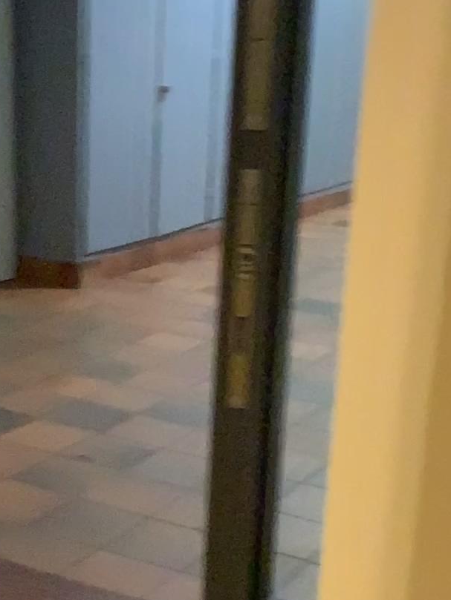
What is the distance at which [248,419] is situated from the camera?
253cm

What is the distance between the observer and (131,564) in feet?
9.97

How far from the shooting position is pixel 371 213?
194 centimetres

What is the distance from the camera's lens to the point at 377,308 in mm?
1963

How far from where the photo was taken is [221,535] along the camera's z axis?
263 centimetres

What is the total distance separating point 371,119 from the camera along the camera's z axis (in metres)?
1.91

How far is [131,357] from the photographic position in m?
4.81
